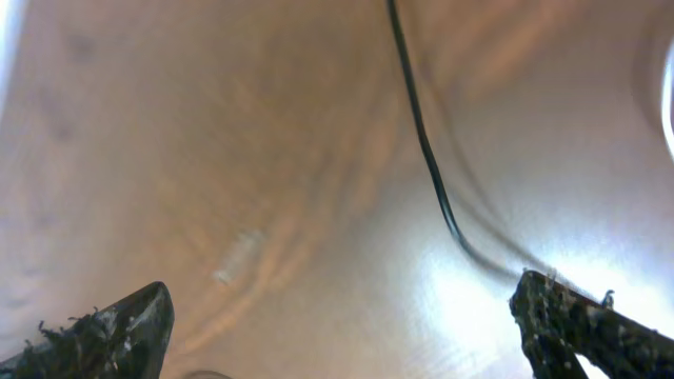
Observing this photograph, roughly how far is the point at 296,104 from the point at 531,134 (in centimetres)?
15.6

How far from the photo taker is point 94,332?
68 mm

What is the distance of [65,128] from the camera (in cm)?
34.6

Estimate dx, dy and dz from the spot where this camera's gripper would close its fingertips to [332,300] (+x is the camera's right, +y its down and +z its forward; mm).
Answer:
(-1, 62, 199)

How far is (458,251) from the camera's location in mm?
241

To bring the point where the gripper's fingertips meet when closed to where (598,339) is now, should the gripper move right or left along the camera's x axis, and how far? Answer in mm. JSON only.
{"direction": "right", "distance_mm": 51}

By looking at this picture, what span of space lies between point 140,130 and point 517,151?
309 mm

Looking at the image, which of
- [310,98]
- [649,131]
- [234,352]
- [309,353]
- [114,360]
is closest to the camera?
[114,360]

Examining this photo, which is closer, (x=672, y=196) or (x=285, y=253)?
(x=672, y=196)

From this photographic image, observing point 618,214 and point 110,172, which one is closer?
point 618,214

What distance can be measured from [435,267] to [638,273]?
0.393 feet

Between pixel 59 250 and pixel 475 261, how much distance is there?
0.473 metres

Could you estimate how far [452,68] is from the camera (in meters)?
0.208

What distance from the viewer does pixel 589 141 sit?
0.638 feet

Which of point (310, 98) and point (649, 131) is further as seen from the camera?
point (310, 98)

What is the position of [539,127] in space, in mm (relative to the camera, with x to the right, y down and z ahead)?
(122, -36, 201)

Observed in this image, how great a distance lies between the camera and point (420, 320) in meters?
0.269

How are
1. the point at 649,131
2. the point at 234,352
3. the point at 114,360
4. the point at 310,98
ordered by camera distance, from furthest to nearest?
1. the point at 234,352
2. the point at 310,98
3. the point at 649,131
4. the point at 114,360

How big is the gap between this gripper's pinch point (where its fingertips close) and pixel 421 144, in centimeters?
15.9

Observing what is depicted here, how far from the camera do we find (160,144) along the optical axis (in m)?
0.308

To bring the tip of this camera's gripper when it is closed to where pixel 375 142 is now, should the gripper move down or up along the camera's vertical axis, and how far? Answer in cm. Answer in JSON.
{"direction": "up", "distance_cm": 6.6}

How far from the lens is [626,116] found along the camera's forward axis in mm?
185

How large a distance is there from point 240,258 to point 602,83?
0.294 m

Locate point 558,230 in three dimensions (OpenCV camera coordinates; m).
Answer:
(0.142, 0.027, 0.214)

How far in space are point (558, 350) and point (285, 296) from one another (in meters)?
0.256

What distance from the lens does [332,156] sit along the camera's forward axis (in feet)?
0.831

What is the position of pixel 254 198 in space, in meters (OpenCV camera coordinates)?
(-0.067, 0.009, 0.289)
